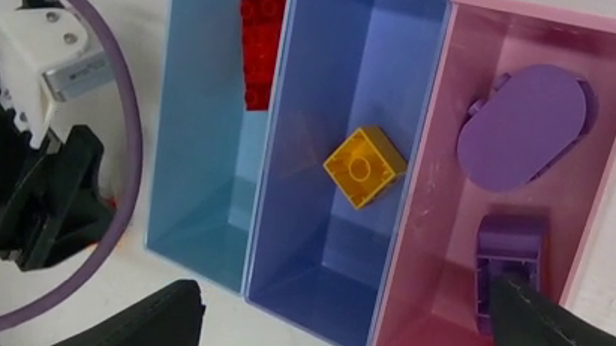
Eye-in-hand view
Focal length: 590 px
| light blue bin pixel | column 206, row 149 |
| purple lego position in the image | column 508, row 256 |
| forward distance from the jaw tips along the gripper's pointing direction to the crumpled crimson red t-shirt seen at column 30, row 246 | No crumpled crimson red t-shirt in view. |
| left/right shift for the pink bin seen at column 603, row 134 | Right by 11.5 cm. |
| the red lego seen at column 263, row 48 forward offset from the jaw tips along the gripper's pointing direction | 19.9 cm. |
